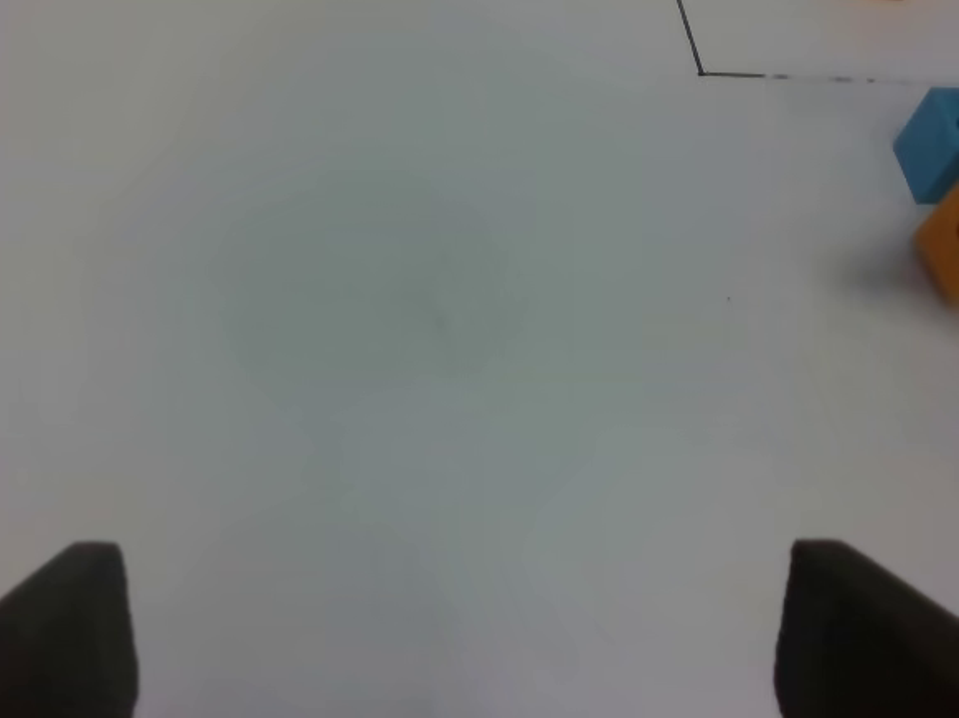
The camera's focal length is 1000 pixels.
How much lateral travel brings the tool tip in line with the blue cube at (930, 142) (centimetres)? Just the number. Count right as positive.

22.8

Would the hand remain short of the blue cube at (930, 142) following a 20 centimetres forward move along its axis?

Yep.

